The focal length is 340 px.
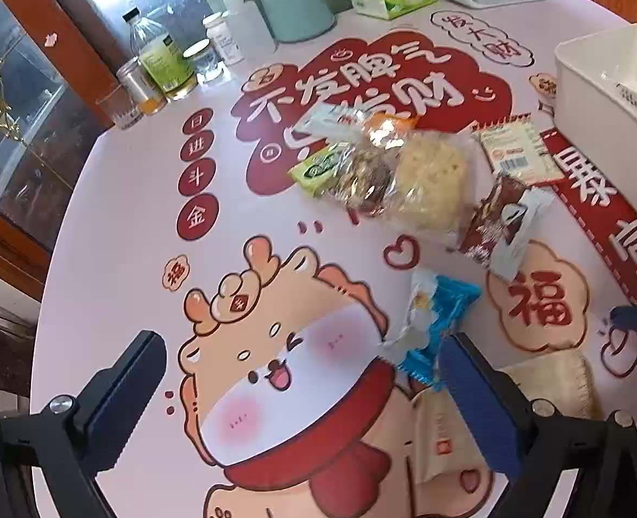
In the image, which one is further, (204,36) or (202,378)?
(204,36)

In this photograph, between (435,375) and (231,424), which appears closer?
(435,375)

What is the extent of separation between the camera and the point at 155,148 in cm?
44.0

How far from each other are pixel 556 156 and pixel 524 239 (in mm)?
110

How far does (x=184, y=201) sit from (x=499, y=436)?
1.186ft

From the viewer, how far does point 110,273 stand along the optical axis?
33.4 centimetres

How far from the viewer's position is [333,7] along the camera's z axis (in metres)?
0.52

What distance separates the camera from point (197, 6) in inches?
17.32

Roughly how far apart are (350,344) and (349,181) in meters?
0.12

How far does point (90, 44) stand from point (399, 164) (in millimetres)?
626

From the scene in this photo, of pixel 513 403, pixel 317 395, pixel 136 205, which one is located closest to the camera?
pixel 513 403

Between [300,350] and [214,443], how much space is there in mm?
97

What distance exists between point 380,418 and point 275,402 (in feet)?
0.24

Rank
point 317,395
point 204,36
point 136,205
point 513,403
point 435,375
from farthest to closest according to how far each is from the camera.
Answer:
point 204,36
point 136,205
point 317,395
point 435,375
point 513,403

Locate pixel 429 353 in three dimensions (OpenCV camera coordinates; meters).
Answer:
(0.065, 0.056, 0.185)

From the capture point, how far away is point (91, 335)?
0.30 meters

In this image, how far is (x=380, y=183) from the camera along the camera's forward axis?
24.5 centimetres

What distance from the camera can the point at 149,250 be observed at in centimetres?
32.9

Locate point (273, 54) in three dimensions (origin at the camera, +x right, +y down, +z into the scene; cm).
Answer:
(-7.0, -33.8, 47.7)

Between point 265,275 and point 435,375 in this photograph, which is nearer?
point 435,375

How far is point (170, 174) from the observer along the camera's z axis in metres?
0.39

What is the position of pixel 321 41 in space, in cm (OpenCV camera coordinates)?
(1.0, -34.7, 45.5)

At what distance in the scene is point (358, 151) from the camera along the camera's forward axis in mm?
255
